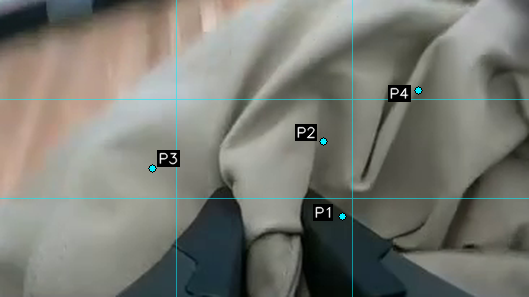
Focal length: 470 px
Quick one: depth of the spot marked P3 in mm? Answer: ~127 millimetres
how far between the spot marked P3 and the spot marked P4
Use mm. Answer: ~73 millimetres
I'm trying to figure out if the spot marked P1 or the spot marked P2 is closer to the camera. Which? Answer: the spot marked P1
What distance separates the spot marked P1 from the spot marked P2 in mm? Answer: ~32 millimetres
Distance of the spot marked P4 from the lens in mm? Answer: ~122 millimetres
